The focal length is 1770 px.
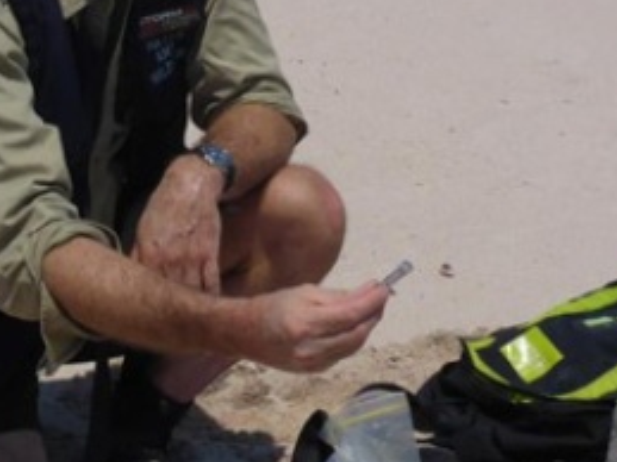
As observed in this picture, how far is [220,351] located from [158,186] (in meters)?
0.70

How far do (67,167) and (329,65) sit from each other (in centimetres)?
287

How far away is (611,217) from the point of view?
16.6 ft

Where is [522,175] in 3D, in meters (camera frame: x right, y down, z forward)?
(0.63, -0.17, 5.30)

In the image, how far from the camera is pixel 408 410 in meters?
3.76

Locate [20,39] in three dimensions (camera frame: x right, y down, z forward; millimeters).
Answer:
(-503, -336, 3058)

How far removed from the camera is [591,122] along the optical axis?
5.71 metres

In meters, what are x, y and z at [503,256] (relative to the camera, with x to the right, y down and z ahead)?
(0.52, 0.07, 4.82)

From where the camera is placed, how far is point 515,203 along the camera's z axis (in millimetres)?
5119

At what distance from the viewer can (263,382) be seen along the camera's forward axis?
413 centimetres

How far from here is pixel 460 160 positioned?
5371mm

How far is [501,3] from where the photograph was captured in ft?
21.9

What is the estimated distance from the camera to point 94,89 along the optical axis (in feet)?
11.0

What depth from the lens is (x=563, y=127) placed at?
566cm

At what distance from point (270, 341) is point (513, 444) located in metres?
1.23

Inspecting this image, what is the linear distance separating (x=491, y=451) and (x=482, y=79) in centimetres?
238

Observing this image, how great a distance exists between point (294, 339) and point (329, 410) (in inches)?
53.7

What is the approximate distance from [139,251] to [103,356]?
1.32 ft
